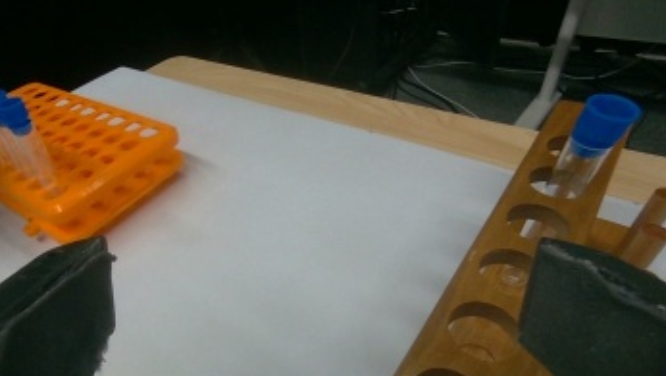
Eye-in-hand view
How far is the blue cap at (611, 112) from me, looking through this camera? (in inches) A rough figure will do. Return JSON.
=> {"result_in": 6}
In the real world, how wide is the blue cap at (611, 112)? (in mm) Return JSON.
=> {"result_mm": 16}
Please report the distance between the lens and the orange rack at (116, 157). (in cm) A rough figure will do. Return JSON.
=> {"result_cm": 32}
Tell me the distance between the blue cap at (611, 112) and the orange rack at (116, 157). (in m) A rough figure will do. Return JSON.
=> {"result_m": 0.30}
